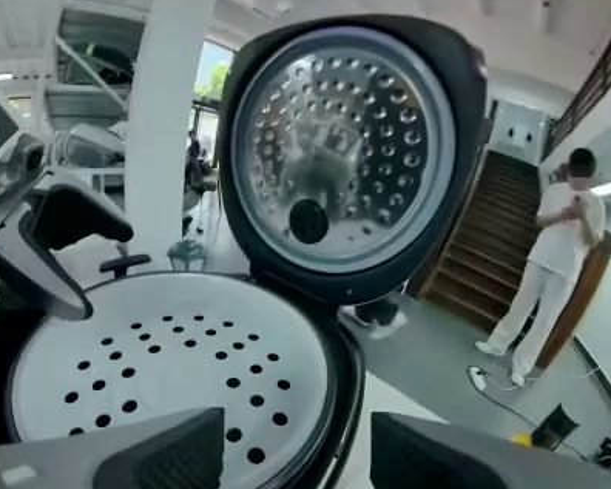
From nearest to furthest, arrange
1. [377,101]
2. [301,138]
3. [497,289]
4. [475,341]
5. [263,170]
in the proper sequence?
1. [377,101]
2. [301,138]
3. [263,170]
4. [475,341]
5. [497,289]

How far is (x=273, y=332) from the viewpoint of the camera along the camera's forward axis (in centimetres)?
15.9

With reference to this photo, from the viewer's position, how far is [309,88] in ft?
0.692

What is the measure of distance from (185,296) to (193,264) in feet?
0.717

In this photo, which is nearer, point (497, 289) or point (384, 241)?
point (384, 241)

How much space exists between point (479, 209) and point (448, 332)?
88.62 inches

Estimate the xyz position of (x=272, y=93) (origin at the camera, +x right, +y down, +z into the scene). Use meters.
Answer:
(-0.033, -0.160, 0.232)

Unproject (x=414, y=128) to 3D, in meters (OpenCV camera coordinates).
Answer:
(0.083, -0.092, 0.171)

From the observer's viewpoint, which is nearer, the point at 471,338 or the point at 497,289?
the point at 471,338

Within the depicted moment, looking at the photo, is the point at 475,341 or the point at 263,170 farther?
the point at 475,341

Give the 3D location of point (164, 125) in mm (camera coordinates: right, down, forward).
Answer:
(-640, -581, 965)

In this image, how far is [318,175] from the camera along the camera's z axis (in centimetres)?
22.8

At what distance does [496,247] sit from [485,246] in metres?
0.146

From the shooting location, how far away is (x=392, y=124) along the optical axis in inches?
7.08

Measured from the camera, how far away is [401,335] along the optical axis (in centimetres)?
152.6

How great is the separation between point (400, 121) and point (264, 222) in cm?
17.5

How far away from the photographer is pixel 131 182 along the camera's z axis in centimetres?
97.0

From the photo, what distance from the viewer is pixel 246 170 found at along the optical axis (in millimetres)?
273

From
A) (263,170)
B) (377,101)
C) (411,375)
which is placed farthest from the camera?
(411,375)

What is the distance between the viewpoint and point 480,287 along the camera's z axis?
2107mm

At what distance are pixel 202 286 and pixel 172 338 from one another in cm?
5.7

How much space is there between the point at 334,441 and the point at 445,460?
9.7 centimetres

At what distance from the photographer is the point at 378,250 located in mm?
202
